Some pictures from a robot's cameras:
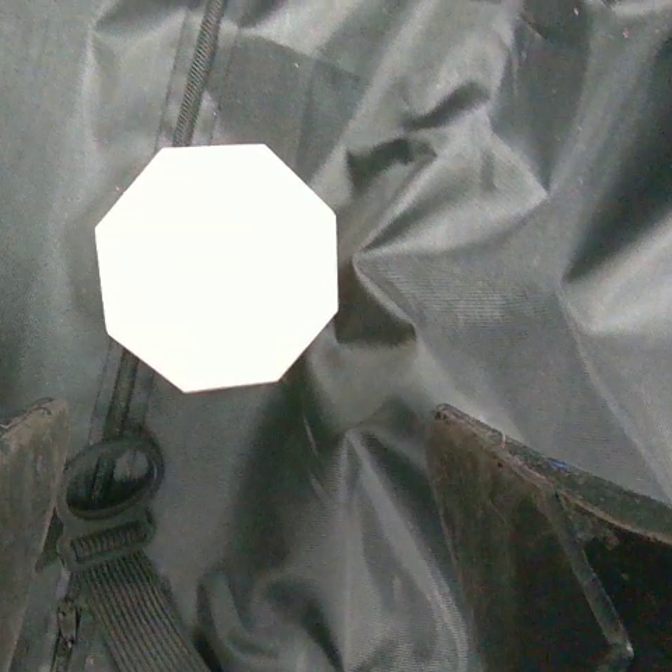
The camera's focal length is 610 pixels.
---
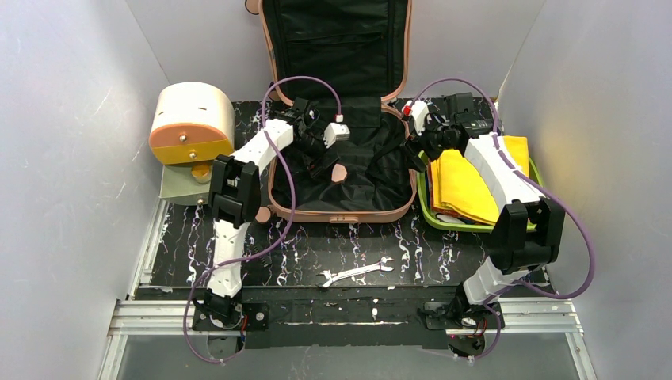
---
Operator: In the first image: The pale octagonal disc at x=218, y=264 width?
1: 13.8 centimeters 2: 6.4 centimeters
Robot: 2: 6.4 centimeters
